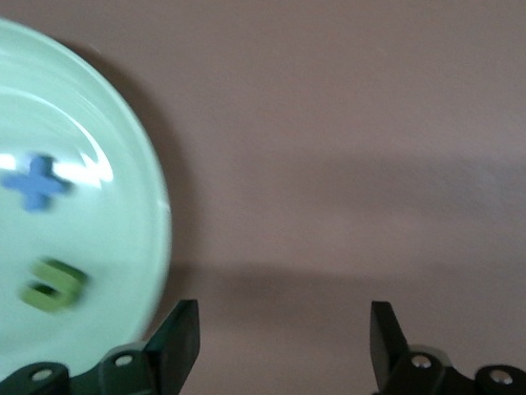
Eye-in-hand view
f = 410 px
- Is the green plate at 64,89 on the left or right of the gripper as seen in the photo? Format: JSON
- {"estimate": "left"}
- how far do the fingers have to go forward to get to the green plate at 64,89
Answer in millimeters. Format: JSON
- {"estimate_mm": 47}
- Find the gripper-frame vertical offset from the pointing axis to the green plate at 64,89. Answer in millimeters. Format: JSON Use signs: + is down.
- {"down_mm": -103}
